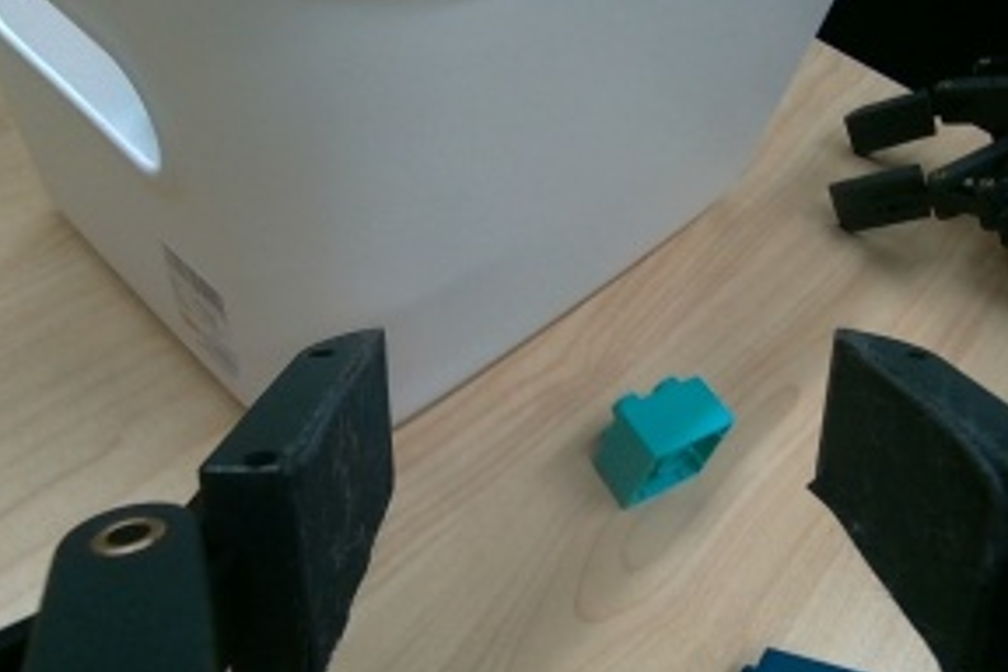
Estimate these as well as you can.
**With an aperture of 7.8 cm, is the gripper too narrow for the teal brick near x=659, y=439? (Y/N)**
N

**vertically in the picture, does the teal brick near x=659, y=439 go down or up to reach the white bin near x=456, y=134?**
up

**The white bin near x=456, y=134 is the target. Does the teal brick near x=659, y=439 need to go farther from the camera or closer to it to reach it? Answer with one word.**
closer

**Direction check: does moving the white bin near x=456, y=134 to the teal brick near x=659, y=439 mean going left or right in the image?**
right

